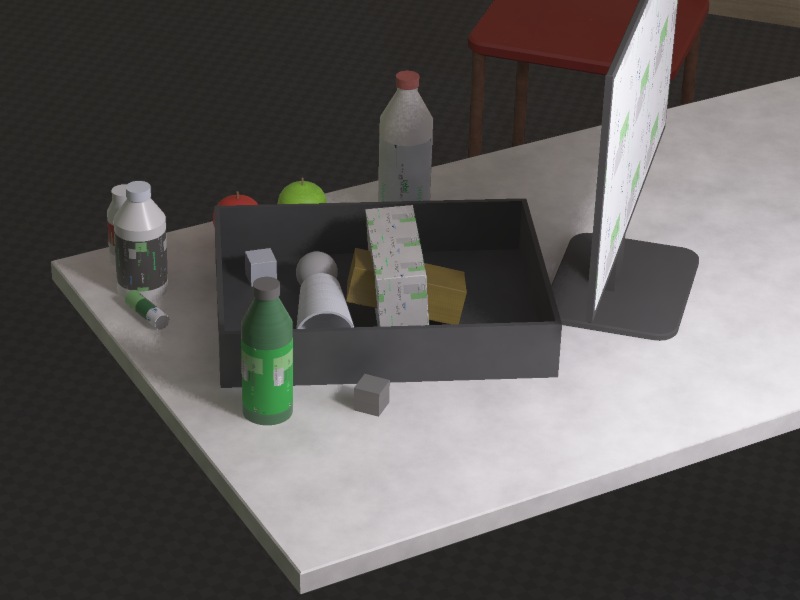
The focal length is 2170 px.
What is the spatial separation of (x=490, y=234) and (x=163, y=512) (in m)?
1.271

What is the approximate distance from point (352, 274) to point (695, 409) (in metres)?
0.439

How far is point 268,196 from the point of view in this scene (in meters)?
4.840

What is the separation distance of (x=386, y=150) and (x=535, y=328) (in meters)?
0.400

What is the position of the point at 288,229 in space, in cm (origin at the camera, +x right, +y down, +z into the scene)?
(-14.3, -9.0, 277.8)

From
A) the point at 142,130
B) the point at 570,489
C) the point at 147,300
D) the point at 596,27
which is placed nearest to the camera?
the point at 570,489

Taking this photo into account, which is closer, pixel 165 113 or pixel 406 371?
pixel 406 371

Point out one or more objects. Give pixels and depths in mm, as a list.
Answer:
- battery [147,309]: 2650 mm
- monitor [624,164]: 2539 mm

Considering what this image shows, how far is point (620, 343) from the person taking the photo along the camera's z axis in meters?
2.646

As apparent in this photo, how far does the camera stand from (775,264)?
281.3 cm

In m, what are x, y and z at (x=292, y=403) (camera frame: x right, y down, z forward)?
(-0.124, 0.119, 2.497)

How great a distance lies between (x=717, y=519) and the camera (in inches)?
152.94

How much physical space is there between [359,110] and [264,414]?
279.3 cm

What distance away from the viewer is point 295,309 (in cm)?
268.8

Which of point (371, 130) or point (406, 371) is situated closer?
point (406, 371)

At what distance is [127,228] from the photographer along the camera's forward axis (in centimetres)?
264.8

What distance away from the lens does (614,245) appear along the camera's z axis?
257.1 cm

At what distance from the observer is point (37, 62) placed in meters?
5.384
